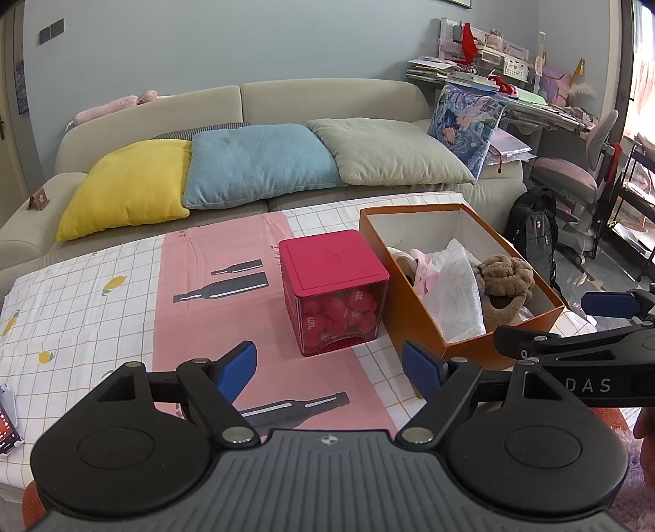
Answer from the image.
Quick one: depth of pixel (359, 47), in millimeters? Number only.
1329
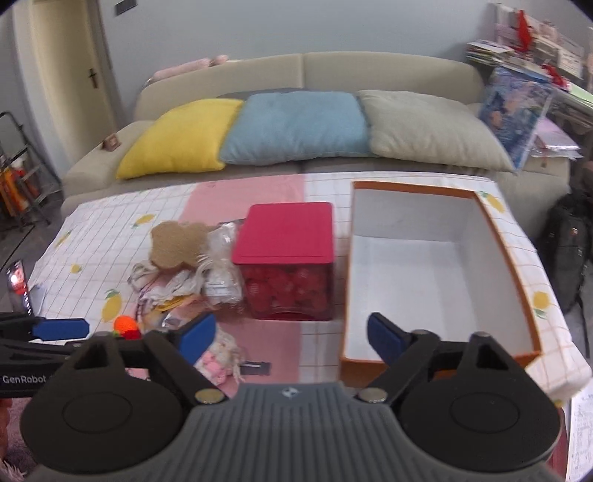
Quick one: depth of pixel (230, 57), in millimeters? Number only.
1274
